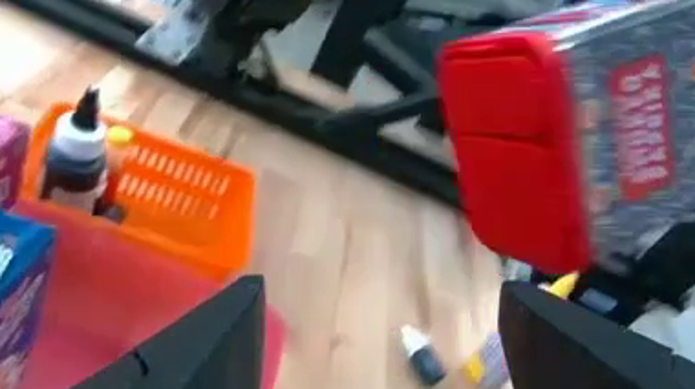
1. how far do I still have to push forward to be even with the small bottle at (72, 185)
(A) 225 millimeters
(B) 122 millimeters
A
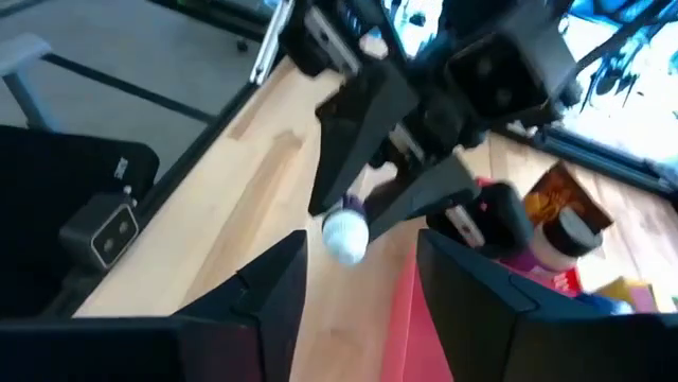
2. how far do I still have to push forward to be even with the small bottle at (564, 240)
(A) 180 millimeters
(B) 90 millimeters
A
